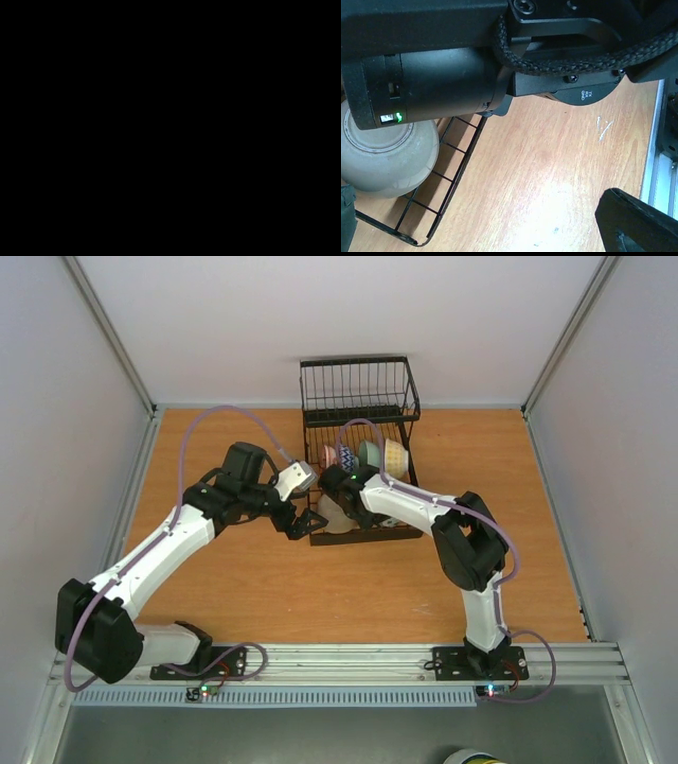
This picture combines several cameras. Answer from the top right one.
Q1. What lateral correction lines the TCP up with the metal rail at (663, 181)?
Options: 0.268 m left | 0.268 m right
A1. 0.268 m right

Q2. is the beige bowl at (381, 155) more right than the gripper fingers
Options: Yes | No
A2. No

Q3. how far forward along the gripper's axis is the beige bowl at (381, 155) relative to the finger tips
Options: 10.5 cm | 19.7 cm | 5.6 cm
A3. 10.5 cm

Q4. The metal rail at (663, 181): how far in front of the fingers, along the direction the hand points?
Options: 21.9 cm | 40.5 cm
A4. 21.9 cm

